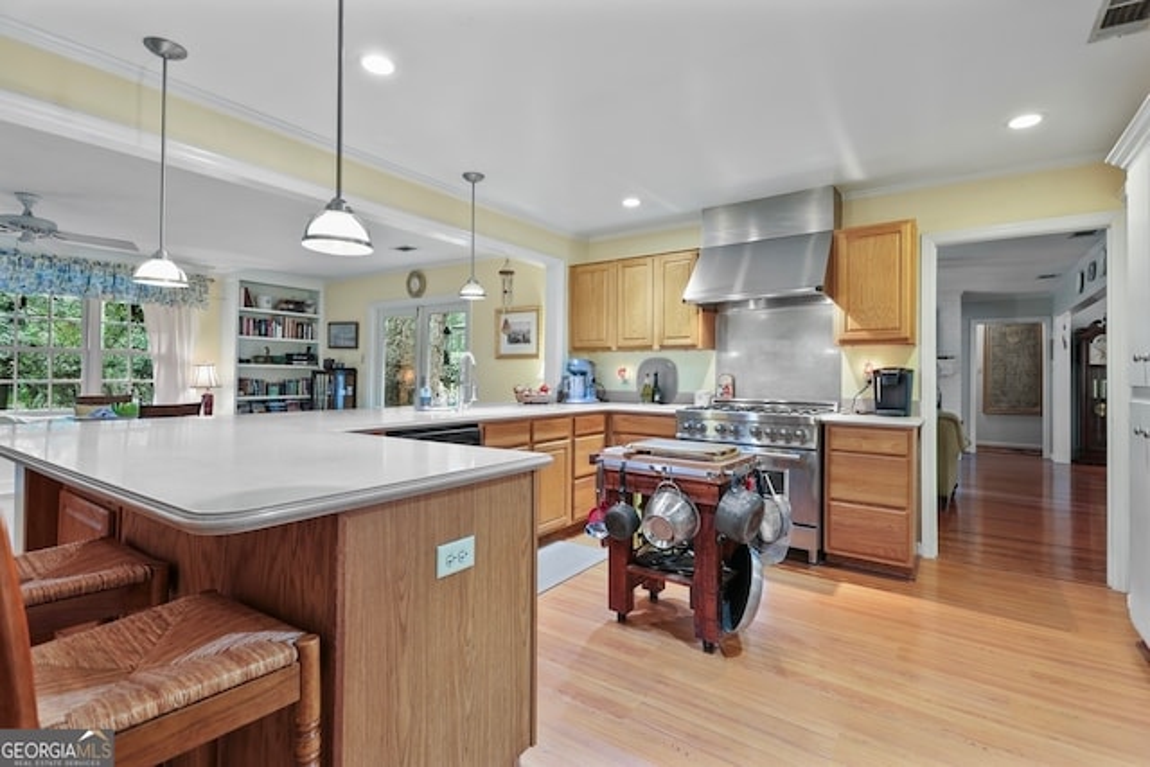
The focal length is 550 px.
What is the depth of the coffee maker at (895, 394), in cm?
343.2
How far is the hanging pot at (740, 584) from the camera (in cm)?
236.9
